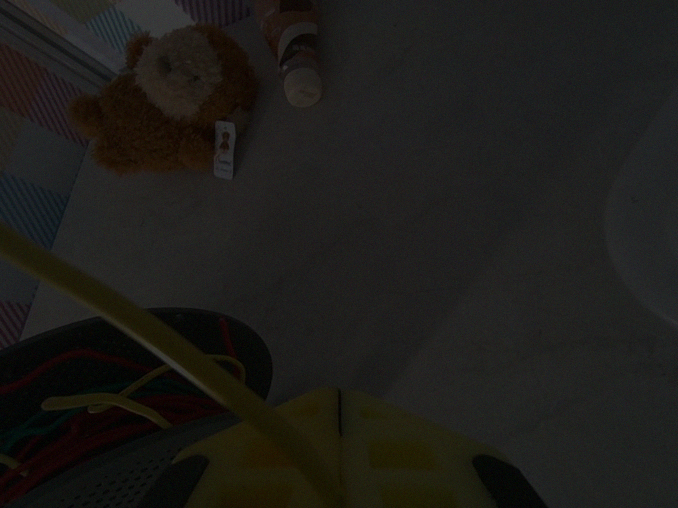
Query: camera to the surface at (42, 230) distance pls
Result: about 629 millimeters
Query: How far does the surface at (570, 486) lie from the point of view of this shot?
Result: about 196 millimeters
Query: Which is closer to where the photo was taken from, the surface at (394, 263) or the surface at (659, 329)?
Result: the surface at (659, 329)
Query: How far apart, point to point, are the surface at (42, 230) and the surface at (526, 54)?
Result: about 682 millimeters
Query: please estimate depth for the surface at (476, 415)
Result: about 227 millimeters
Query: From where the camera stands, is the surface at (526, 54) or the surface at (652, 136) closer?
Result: the surface at (652, 136)
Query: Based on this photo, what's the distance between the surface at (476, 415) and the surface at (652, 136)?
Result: about 161 millimeters
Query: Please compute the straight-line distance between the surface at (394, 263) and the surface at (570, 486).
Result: about 154 millimeters
